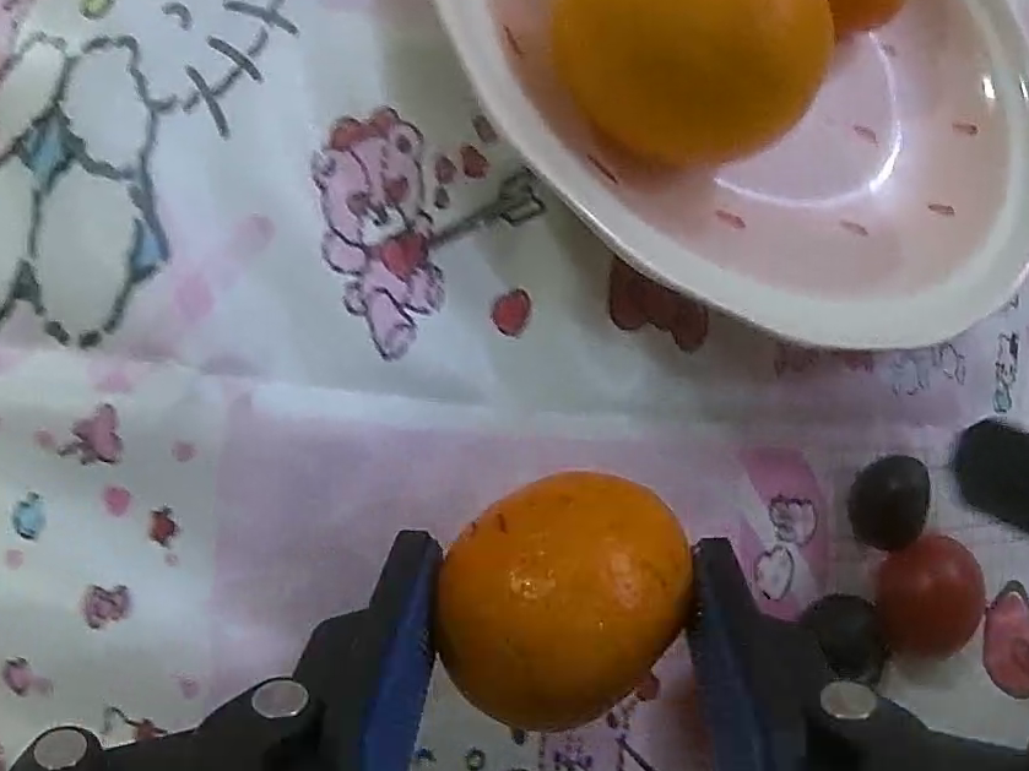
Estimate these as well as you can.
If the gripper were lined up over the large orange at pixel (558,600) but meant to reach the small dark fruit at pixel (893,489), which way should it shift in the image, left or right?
Right
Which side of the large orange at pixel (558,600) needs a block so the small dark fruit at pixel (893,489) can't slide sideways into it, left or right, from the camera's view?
Right
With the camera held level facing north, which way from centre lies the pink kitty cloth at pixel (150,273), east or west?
West
